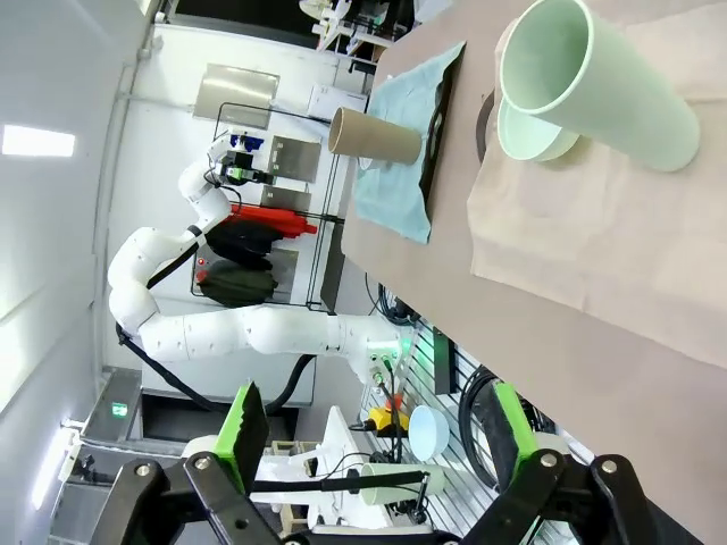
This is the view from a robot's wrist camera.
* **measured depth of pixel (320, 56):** 396 centimeters.
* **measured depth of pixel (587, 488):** 8 centimeters.
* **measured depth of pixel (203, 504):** 8 centimeters.
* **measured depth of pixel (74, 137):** 265 centimeters.
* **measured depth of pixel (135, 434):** 335 centimeters.
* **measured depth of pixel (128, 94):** 337 centimeters.
